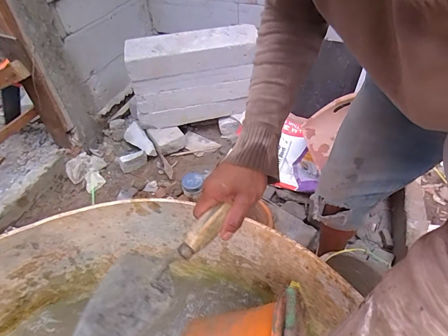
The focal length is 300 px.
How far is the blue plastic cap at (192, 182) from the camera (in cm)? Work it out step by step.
Edges: (181, 180), (203, 180)
True span ≈ 9.7 cm
Span in pixels = 203 − 181 = 22 px
Distance = focal length × true span ÷ span in pixels = 300 × 9.7 ÷ 22 = 132.3 cm
